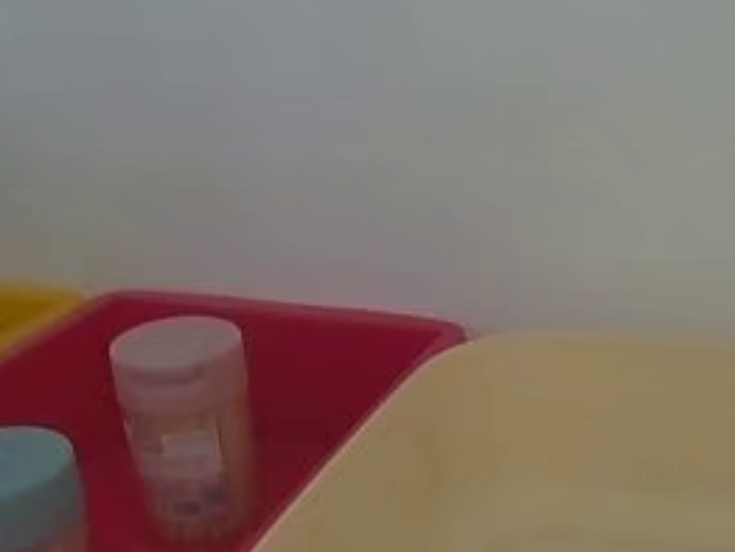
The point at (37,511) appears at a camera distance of 34.5cm.
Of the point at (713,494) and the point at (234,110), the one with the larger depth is the point at (234,110).
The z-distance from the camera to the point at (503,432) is 45.2cm.
